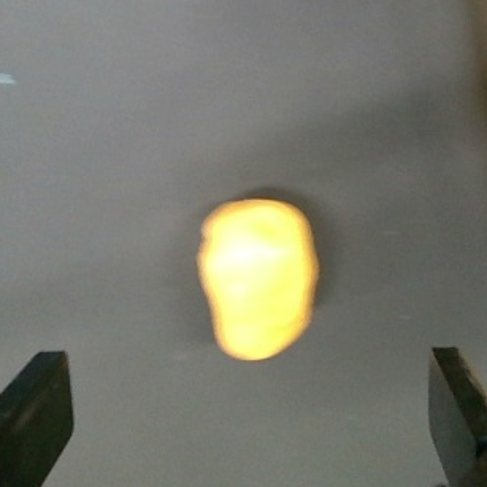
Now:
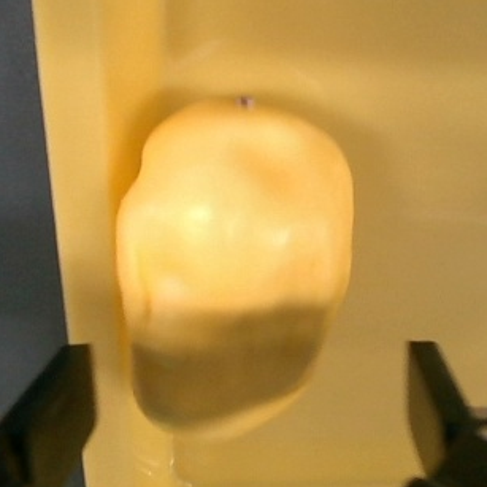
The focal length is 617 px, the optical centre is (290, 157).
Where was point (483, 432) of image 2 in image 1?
on the gripper
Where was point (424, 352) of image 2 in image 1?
on the gripper
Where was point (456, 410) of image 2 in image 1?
on the gripper
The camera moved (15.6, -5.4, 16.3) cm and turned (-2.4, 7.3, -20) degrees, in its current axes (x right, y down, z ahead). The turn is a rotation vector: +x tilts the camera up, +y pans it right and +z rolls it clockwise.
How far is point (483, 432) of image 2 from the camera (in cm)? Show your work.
Match in image 1: it moves with the camera, so can't triangulate
Estimated depth: about 11.1 cm
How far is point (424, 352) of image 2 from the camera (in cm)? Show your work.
Match in image 1: it moves with the camera, so can't triangulate
Estimated depth: about 14.5 cm
